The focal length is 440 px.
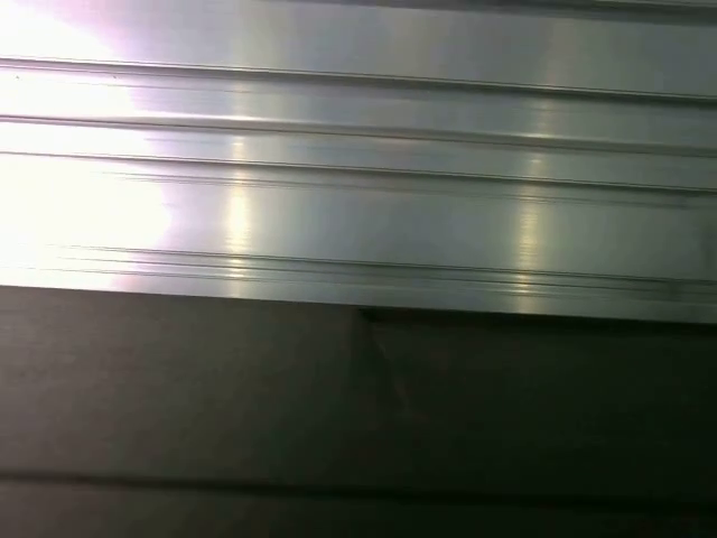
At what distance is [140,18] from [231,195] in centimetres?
8.4

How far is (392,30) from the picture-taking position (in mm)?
191

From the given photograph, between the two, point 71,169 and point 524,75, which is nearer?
point 524,75

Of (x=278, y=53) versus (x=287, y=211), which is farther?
(x=287, y=211)

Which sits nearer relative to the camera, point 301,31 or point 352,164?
point 301,31

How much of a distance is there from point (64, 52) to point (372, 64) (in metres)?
0.136

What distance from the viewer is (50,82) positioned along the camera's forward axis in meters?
0.197

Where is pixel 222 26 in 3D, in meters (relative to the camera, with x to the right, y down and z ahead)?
(-0.059, -0.108, 0.191)

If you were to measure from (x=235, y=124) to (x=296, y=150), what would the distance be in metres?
0.029

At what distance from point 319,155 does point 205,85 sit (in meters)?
0.059

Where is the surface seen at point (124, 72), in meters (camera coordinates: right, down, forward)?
(-0.104, -0.090, 0.195)

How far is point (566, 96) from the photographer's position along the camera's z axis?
0.648ft

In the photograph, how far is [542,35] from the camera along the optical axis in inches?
7.51

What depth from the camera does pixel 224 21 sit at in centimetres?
19.1

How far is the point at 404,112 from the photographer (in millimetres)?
203

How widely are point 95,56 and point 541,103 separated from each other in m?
0.199

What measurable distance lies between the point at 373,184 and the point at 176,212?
101 mm

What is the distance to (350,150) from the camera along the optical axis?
0.211 meters

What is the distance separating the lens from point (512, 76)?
193 mm

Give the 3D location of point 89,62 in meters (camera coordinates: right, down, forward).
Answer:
(-0.119, -0.094, 0.194)

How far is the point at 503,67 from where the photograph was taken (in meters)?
0.192
